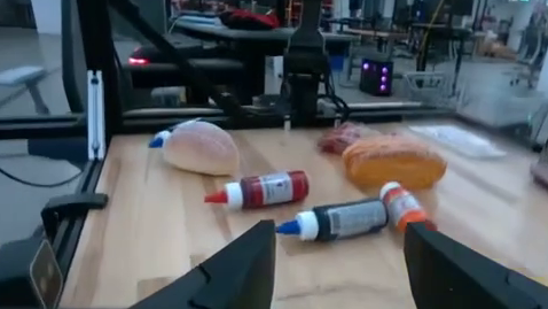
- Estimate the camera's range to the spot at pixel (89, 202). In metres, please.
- Approximately 0.419 metres
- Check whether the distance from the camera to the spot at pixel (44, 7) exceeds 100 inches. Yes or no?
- Yes
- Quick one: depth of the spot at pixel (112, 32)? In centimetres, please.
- Approximately 61.3 centimetres
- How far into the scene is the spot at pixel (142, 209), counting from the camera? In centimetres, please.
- Approximately 42.5 centimetres
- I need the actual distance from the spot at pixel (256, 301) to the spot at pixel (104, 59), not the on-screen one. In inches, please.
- Approximately 24.6 inches
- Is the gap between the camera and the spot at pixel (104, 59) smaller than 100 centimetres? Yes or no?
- Yes
